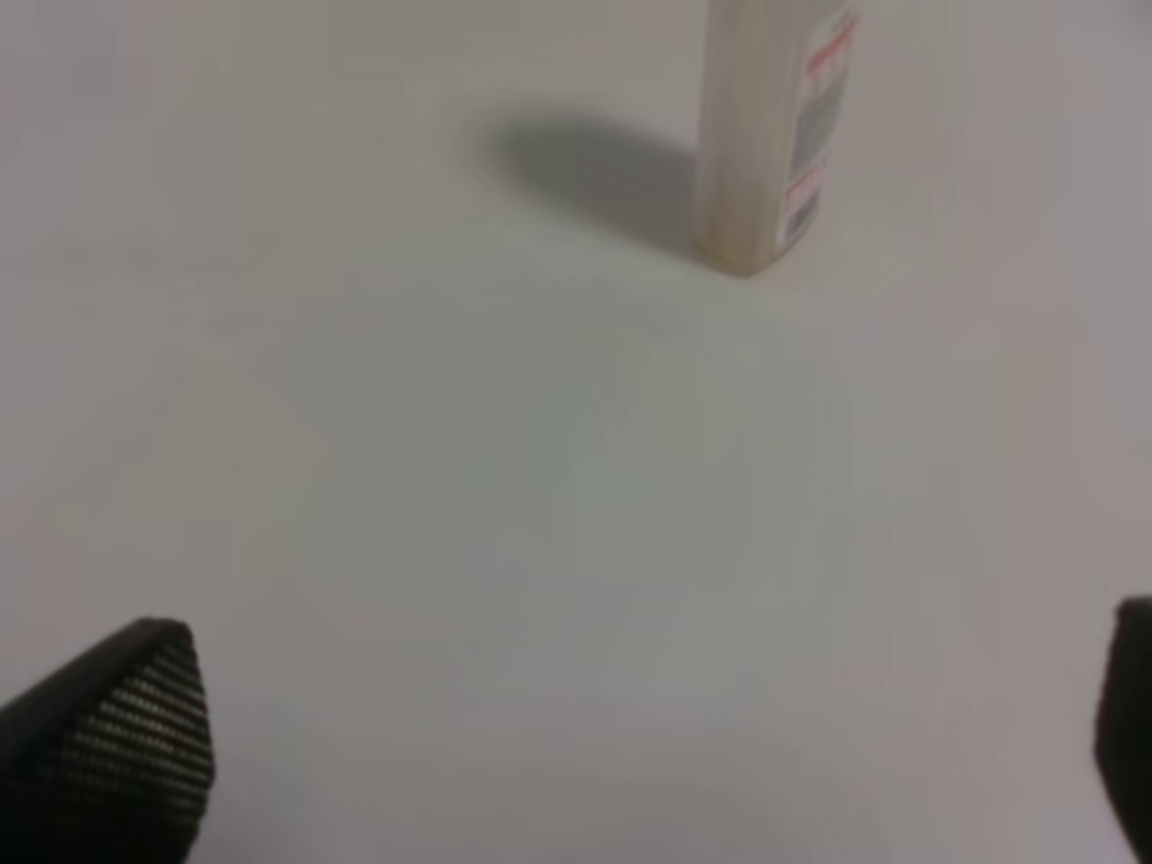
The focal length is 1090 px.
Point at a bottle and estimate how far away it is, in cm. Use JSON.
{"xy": [778, 54], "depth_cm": 36.9}
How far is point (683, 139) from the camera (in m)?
0.509
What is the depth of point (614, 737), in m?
0.322
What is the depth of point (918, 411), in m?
0.405
